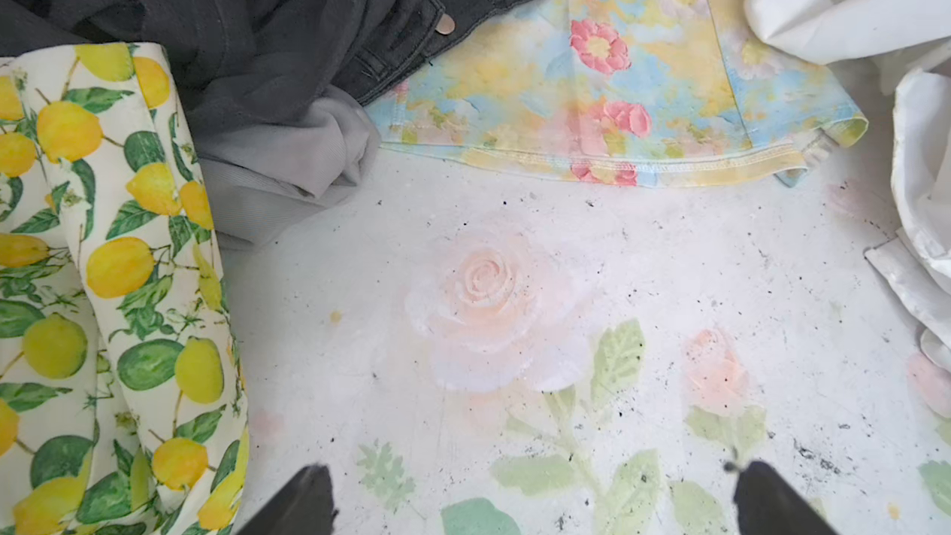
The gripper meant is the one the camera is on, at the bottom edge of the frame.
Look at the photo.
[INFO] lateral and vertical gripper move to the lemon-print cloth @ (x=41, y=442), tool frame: 18.3 centimetres to the left, 6.9 centimetres down
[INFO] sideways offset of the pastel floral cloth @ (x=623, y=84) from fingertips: 6.9 centimetres to the right
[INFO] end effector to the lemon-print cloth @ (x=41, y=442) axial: 7.2 centimetres
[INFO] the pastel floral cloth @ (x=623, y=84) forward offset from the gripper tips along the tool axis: 32.2 centimetres
